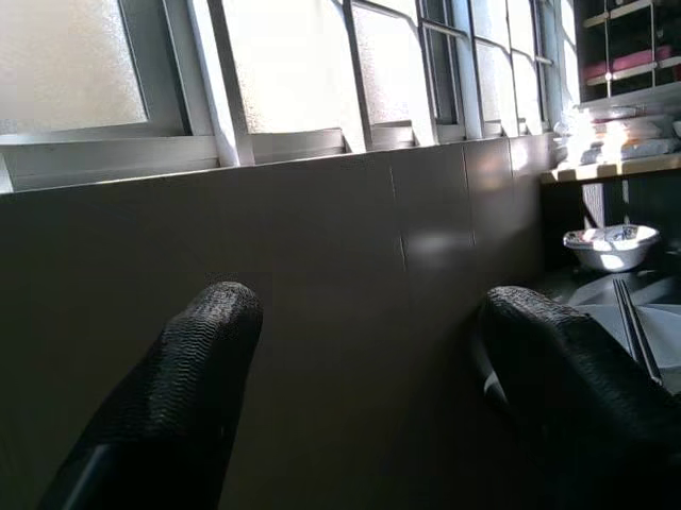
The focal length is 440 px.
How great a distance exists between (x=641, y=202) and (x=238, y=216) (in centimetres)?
79.5

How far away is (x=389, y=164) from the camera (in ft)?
1.593

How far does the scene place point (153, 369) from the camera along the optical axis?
64mm

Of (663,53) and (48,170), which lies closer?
(48,170)

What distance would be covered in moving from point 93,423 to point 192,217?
0.265m

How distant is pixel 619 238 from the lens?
0.734 meters

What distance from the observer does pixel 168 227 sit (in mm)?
295

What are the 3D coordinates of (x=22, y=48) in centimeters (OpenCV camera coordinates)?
(-24.2, -15.8, 32.9)

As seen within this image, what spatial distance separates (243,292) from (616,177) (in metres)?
0.915

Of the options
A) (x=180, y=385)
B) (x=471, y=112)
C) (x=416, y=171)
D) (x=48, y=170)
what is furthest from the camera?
(x=471, y=112)

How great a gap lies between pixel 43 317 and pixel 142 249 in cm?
6.7

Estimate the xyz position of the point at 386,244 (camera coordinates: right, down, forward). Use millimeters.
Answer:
(51, -12, 482)

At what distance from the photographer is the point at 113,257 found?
10.61 inches

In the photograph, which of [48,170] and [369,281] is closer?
[48,170]

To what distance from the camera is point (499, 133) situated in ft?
3.095

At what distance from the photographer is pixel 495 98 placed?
0.934 metres

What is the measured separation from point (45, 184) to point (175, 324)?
0.966 feet

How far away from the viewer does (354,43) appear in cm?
53.0

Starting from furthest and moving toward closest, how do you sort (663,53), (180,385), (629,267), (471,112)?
(663,53), (471,112), (629,267), (180,385)

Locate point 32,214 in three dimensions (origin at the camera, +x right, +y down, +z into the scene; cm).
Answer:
(-16.9, -2.3, 23.6)

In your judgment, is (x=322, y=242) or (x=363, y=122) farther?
(x=363, y=122)

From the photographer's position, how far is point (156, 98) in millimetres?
393

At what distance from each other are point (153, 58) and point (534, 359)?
0.421 metres
